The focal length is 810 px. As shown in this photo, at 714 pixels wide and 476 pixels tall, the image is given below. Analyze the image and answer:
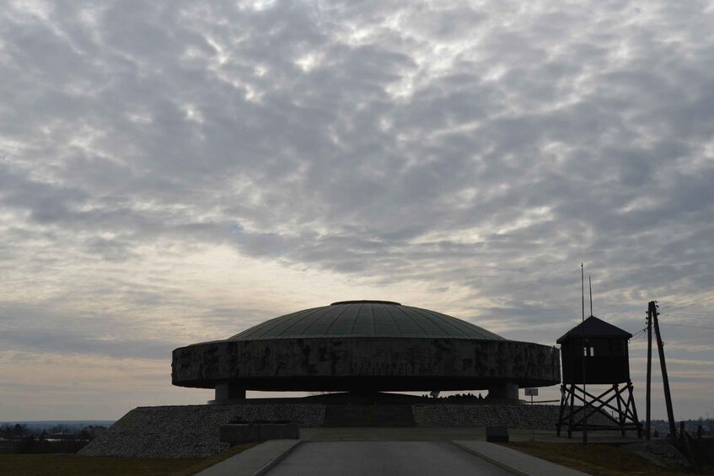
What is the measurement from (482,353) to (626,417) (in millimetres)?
15036

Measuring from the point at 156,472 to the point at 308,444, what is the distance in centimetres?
792

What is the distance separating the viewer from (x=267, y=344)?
54.5 metres

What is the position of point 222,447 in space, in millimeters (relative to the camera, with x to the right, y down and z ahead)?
(-7076, 11013, 42656)

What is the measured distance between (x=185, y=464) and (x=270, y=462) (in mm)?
17126

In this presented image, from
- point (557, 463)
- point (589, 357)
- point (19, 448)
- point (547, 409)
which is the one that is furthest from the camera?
point (19, 448)

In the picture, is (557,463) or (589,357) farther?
(589,357)

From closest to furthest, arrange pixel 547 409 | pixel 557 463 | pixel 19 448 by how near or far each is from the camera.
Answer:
pixel 557 463 → pixel 547 409 → pixel 19 448

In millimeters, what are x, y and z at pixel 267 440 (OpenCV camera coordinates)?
(-3702, 8383, 33688)

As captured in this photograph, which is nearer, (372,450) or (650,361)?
(372,450)

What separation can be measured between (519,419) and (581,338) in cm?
1059

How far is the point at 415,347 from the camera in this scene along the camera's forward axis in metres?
53.7

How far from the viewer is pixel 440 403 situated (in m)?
54.3

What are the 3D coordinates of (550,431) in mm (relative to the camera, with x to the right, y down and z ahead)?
(11108, 11156, 46781)

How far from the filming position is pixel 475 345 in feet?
180

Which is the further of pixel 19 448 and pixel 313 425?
pixel 19 448

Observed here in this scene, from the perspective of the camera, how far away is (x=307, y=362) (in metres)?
53.7

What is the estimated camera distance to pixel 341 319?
197 feet

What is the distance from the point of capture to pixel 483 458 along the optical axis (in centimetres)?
2412

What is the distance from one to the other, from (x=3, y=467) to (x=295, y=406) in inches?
652

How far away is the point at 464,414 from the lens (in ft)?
156

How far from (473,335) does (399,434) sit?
2318cm

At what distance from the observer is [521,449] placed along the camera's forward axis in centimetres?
2953
